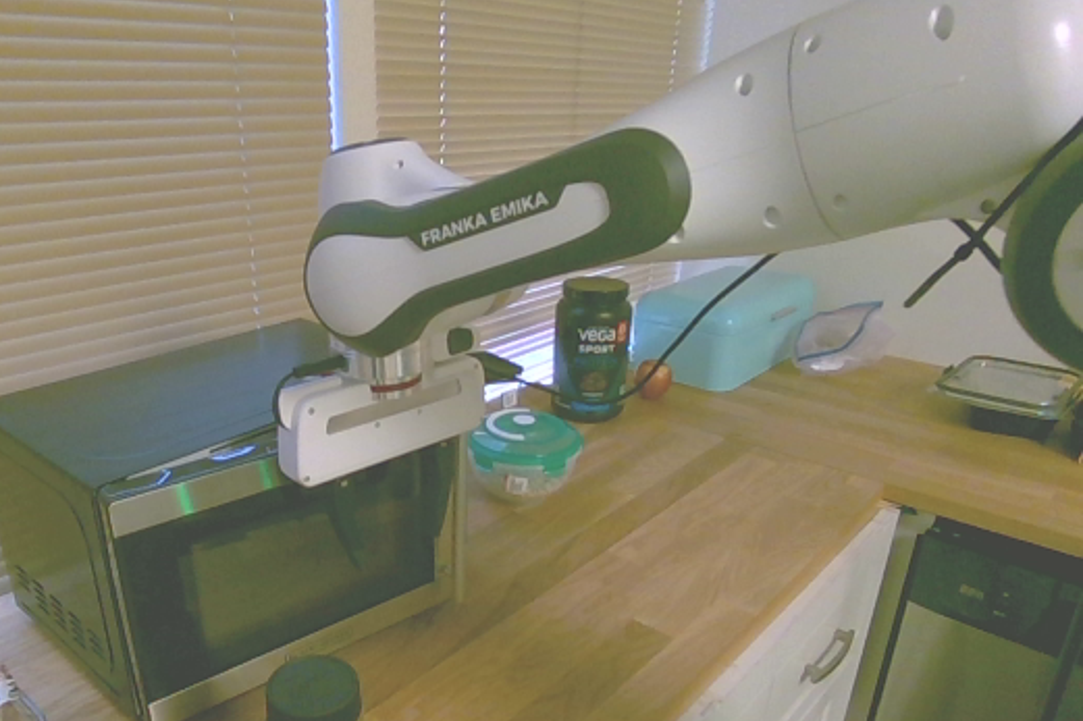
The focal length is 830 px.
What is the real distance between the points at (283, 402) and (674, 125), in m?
0.35
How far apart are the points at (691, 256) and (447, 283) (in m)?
0.13
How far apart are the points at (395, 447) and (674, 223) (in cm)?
34.6
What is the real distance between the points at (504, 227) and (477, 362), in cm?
28.1
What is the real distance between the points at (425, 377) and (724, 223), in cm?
32.7
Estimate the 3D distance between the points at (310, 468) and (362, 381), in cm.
8.1
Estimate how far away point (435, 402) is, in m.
0.72
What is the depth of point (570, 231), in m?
0.43
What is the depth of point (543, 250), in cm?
44.5
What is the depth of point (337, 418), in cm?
66.6
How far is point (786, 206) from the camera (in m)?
0.41
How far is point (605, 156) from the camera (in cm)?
41.4
